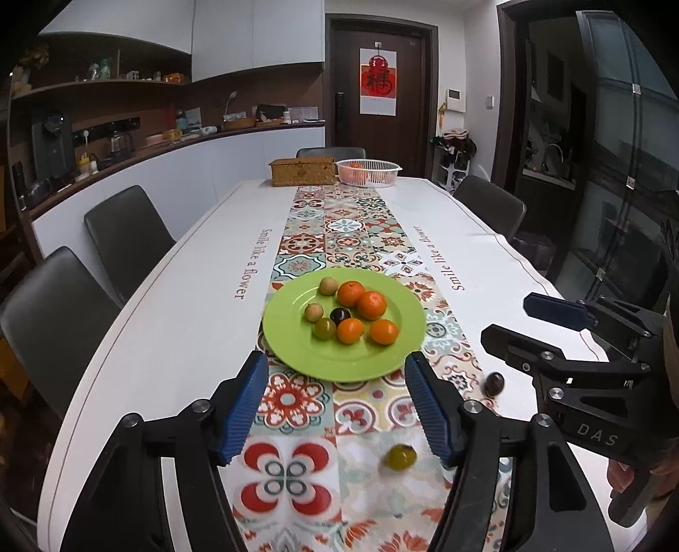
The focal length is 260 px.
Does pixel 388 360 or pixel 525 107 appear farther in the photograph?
pixel 525 107

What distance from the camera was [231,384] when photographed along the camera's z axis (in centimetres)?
9.2

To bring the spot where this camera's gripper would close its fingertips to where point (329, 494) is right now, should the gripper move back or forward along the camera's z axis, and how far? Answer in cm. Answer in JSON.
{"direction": "forward", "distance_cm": 5.2}

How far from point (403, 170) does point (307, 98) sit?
115.1 centimetres

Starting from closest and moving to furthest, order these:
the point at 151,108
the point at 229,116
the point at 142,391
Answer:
the point at 142,391, the point at 151,108, the point at 229,116

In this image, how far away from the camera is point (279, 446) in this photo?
0.731 ft

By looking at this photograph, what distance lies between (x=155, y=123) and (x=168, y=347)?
207.1 centimetres

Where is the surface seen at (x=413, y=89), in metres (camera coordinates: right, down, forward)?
(0.707, -1.831, 1.819)

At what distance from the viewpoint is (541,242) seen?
176.7 cm

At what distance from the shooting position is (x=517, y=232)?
1831 mm

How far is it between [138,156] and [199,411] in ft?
4.66

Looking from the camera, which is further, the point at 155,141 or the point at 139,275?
the point at 155,141

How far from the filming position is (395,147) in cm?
216.5

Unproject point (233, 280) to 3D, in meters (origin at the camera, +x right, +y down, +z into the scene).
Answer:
(-0.190, -0.014, 0.455)

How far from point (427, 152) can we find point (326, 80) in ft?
3.64

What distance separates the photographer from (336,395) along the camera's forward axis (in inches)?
10.78

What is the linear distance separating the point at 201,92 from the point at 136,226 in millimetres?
1635

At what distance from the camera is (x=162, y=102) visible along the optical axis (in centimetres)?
135.2

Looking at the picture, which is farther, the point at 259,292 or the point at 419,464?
the point at 259,292

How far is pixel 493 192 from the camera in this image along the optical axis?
2.281 ft

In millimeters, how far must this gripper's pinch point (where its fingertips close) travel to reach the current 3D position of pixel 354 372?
160

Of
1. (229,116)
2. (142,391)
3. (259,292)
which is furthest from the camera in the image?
(229,116)

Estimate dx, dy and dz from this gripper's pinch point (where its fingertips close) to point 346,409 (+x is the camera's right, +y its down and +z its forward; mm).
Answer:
(11, 95, 128)

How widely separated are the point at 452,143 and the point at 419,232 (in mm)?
1726

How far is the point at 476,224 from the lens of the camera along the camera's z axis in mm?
687

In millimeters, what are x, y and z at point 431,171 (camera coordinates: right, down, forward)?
(885, -1087, 2139)

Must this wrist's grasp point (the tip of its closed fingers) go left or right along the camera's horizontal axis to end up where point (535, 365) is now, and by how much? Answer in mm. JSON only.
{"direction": "right", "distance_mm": 95}
